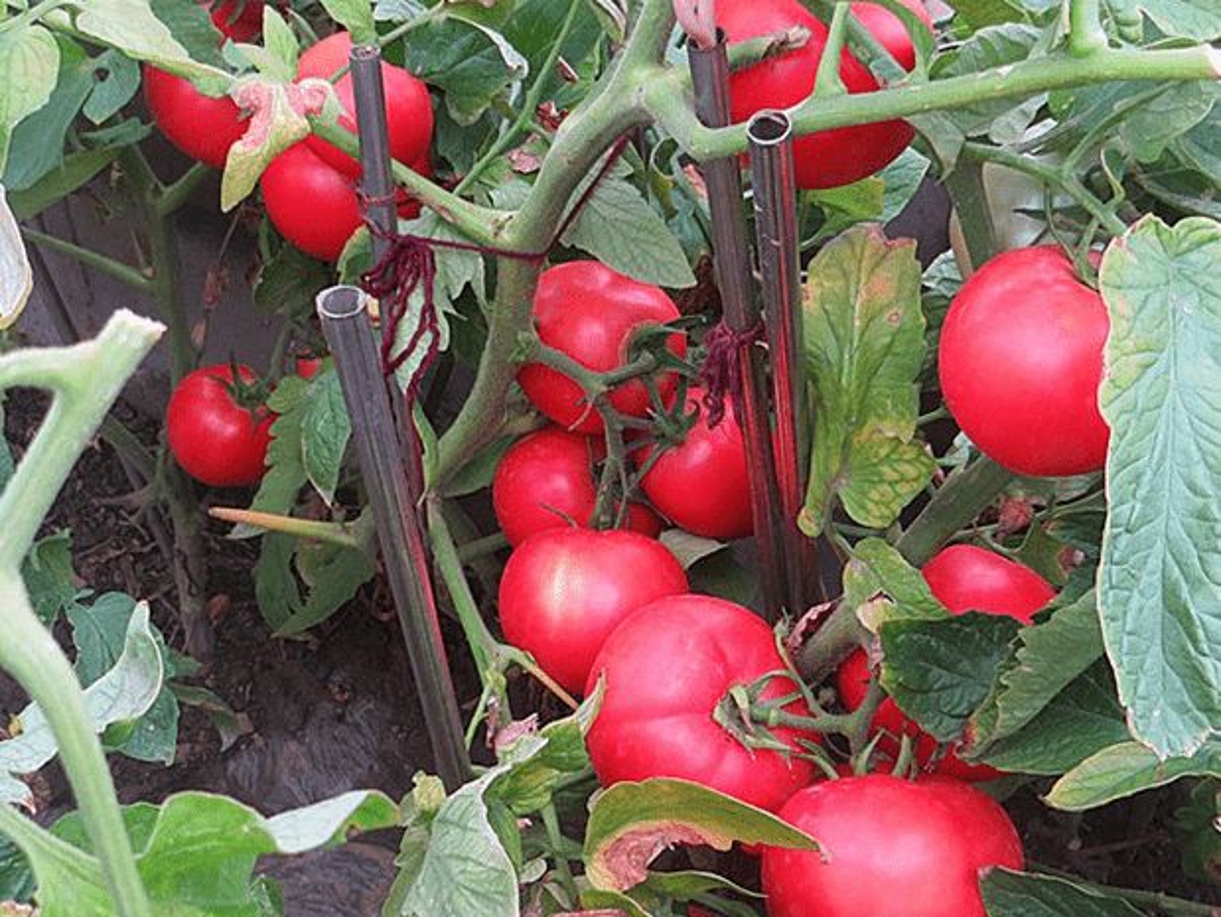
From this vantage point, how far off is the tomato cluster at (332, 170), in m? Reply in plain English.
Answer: 0.963 m from the camera.
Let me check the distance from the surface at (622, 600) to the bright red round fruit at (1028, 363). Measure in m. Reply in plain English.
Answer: Looks like 0.237 m.
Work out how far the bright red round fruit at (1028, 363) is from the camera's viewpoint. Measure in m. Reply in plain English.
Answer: 0.726 m or so.
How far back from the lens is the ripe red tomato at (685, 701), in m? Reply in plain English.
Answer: Approximately 0.828 m.
